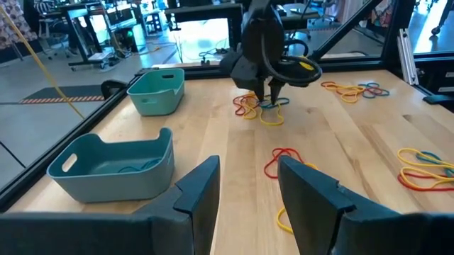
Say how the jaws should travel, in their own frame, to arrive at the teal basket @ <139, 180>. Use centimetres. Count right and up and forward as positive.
(-12.0, -9.9, 14.6)
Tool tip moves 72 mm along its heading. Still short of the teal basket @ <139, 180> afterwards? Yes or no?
yes
